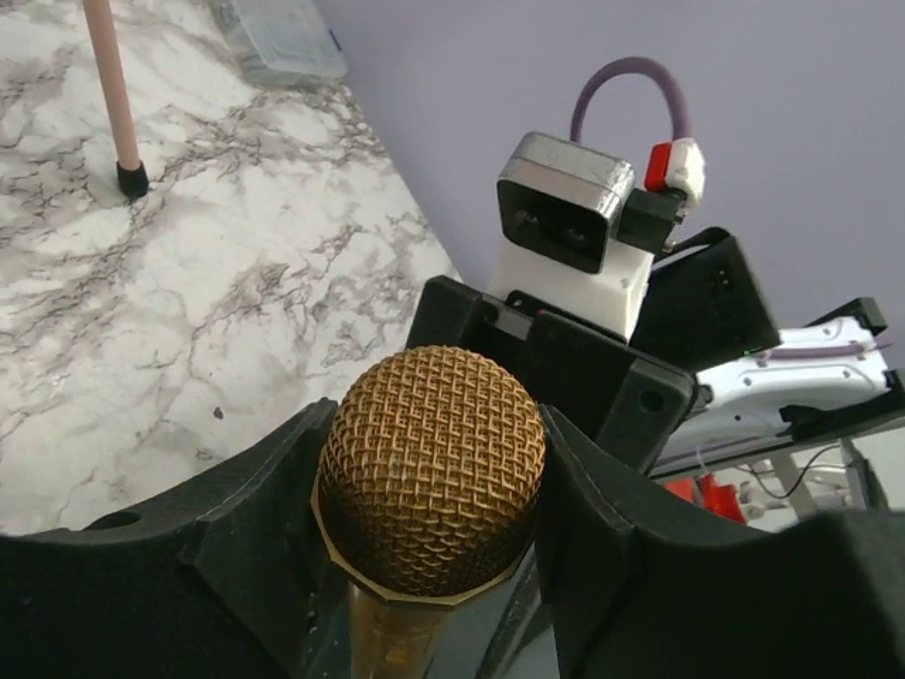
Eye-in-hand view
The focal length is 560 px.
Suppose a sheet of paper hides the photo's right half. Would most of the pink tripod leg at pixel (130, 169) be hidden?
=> no
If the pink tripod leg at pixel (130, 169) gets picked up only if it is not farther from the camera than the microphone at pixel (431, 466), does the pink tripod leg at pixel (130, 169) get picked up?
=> no
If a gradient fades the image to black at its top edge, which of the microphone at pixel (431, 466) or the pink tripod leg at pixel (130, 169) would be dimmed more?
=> the pink tripod leg
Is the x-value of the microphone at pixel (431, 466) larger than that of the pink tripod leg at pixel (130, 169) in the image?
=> yes
